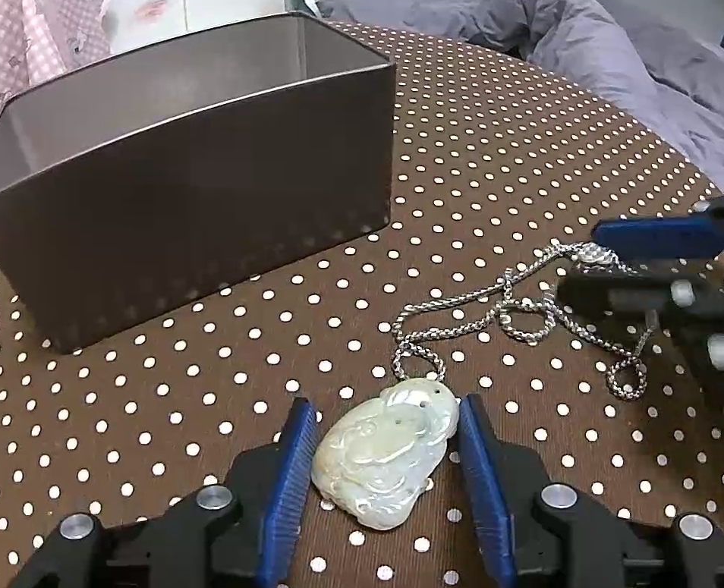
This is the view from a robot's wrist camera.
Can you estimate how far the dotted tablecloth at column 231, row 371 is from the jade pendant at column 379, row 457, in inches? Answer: 2.2 in
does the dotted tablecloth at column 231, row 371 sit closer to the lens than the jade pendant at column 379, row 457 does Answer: no
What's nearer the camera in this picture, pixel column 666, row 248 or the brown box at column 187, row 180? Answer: the brown box at column 187, row 180
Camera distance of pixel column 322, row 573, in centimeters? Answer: 9.9 cm
